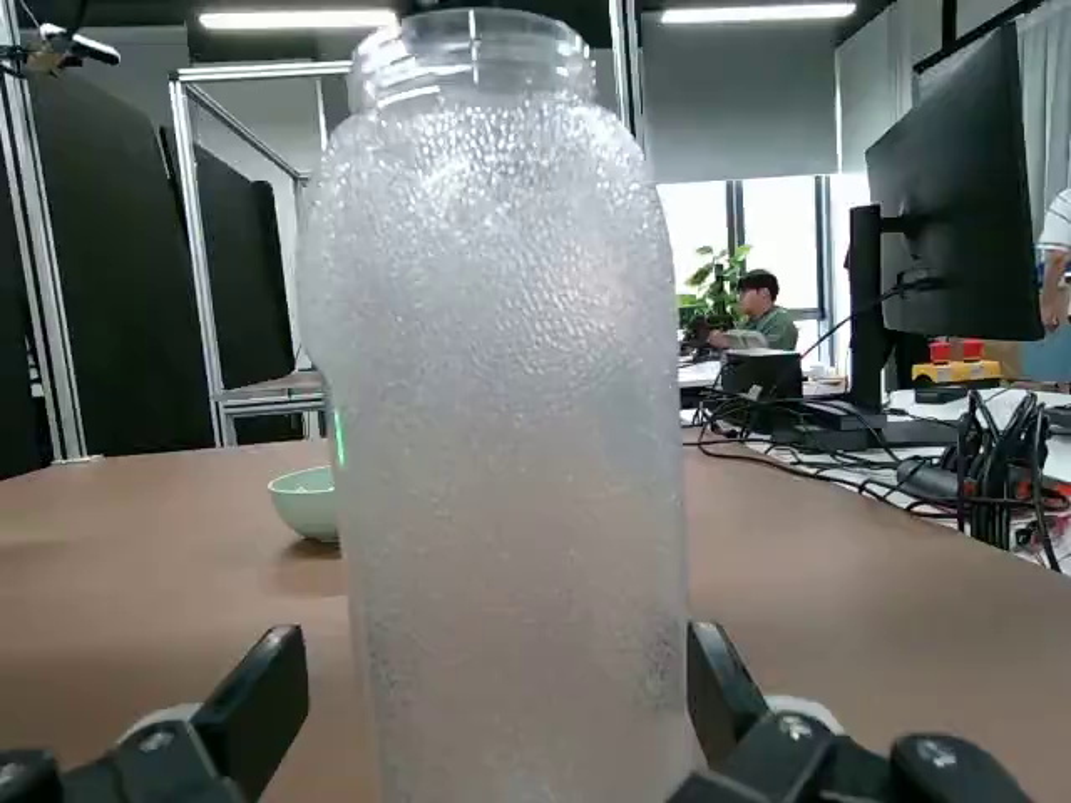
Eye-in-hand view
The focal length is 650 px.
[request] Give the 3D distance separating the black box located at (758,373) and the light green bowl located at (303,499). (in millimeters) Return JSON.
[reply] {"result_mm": 731}
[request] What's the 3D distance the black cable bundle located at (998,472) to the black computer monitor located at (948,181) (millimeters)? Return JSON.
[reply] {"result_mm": 425}
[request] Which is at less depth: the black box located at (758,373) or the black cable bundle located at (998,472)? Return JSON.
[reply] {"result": "black cable bundle"}
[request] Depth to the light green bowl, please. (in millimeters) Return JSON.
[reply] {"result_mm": 562}
